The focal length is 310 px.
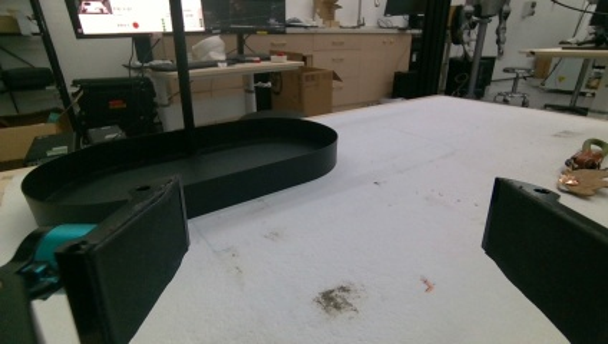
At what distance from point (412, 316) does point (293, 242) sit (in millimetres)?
91

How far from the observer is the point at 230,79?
202.4 cm

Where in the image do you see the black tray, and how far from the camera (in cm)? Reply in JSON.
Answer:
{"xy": [215, 165], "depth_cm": 35.5}

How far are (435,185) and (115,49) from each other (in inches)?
119.32

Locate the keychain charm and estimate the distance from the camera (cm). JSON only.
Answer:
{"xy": [584, 178], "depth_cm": 28.8}

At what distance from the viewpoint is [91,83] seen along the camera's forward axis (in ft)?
7.59

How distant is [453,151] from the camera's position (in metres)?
0.39

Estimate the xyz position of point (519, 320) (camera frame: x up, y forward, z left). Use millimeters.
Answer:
(-77, 160, -112)

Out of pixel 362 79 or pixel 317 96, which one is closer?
pixel 317 96

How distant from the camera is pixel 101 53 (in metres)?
2.54

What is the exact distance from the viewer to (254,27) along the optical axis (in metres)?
1.88

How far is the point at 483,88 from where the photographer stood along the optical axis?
12.123 ft

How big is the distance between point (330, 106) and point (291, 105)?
12.66 inches

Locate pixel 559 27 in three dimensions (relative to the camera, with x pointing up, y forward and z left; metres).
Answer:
(1.557, 3.332, -2.757)

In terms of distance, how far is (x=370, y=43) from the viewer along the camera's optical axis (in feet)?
10.29

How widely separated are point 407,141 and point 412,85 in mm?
3142

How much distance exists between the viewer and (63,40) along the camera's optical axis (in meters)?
2.39

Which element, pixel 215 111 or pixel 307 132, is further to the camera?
pixel 215 111

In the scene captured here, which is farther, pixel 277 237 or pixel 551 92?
pixel 551 92
